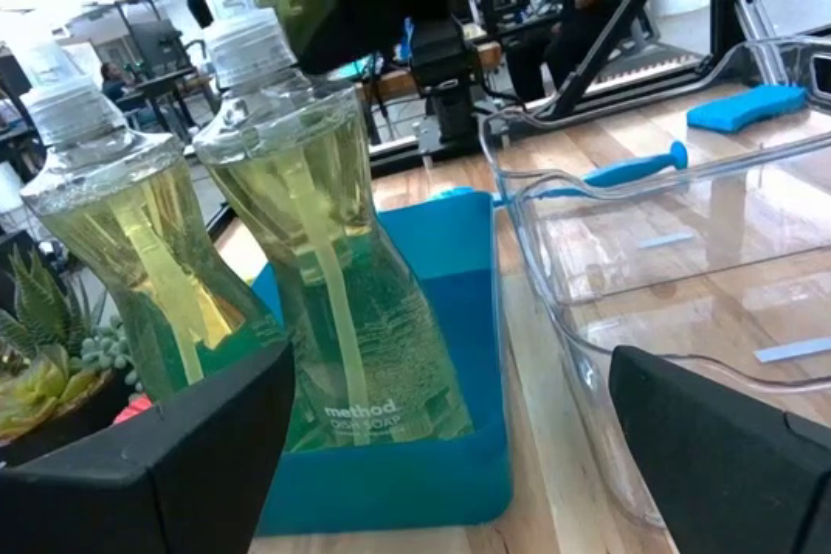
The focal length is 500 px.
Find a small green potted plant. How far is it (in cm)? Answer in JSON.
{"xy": [53, 363], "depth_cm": 33.6}
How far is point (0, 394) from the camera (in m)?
0.332
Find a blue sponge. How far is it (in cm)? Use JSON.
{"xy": [766, 101], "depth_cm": 53.7}
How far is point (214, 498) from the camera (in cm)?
7.0
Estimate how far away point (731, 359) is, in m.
0.284
